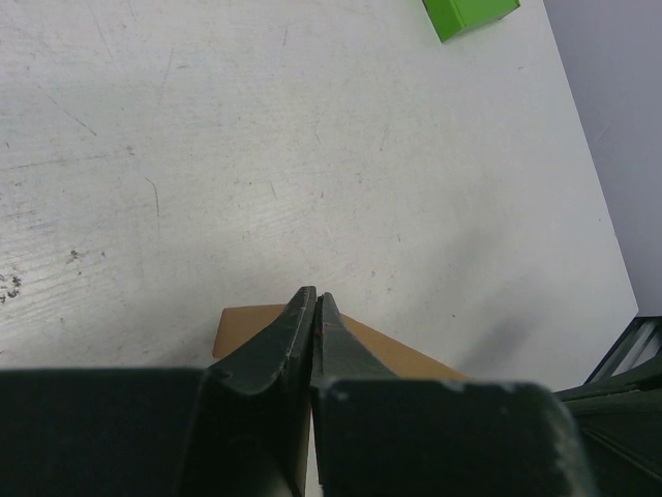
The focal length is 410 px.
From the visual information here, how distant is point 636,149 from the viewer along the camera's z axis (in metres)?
0.548

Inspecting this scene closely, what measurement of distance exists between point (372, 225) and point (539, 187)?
25.6 cm

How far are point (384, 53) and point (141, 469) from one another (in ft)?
1.143

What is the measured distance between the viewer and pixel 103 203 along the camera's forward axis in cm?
18.9

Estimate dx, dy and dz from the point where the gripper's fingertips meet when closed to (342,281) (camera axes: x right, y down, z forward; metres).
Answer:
(0.014, 0.001, 0.115)

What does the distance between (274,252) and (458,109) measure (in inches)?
9.52

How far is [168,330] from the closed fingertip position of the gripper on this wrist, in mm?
90

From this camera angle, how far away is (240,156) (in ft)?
0.771

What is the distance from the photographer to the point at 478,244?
1.172 ft

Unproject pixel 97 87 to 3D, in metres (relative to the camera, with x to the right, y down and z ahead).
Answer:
(-0.112, -0.080, 0.195)

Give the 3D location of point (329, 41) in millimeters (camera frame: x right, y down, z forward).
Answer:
(0, -152, 291)

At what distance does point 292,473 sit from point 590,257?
52.8 cm

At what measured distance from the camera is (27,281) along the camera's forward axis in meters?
0.168

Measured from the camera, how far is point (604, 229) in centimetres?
52.9

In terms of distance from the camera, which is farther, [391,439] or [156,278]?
[156,278]

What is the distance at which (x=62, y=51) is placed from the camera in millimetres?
189

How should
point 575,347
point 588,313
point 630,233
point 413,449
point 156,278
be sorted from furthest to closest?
1. point 630,233
2. point 588,313
3. point 575,347
4. point 156,278
5. point 413,449

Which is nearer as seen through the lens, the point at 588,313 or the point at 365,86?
the point at 365,86

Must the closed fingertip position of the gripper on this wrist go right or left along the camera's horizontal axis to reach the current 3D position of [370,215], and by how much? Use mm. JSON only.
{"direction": "right", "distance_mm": 35}

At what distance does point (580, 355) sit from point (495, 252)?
176mm

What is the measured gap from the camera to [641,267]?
58.1 cm

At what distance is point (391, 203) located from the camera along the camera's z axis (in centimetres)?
30.1

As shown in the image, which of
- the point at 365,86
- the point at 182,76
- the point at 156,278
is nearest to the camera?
the point at 156,278

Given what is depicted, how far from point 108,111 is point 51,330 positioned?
10.6 centimetres

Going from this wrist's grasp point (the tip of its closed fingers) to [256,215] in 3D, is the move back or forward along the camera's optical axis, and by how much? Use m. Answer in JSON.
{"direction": "forward", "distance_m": 0.085}

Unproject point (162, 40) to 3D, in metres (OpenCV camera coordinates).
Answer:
(-0.090, -0.115, 0.218)

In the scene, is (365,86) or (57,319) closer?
(57,319)
